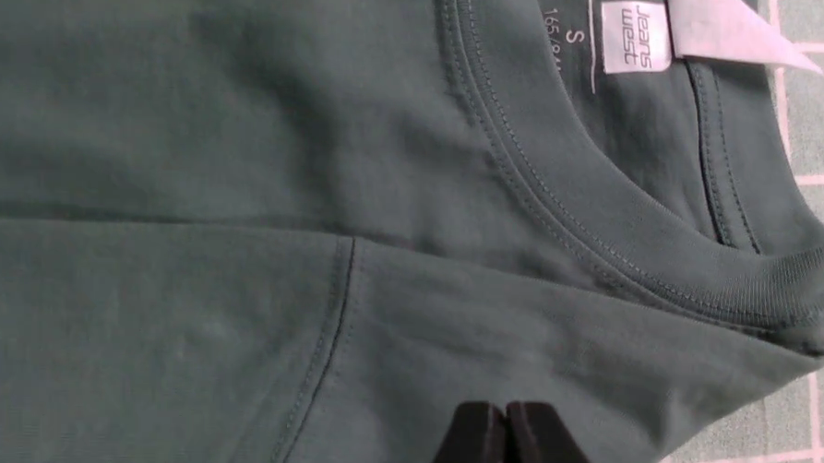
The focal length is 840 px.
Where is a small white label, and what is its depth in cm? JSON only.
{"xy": [638, 51], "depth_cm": 23.5}
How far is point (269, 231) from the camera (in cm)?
21.0
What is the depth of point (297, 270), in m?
0.21
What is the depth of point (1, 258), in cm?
19.5
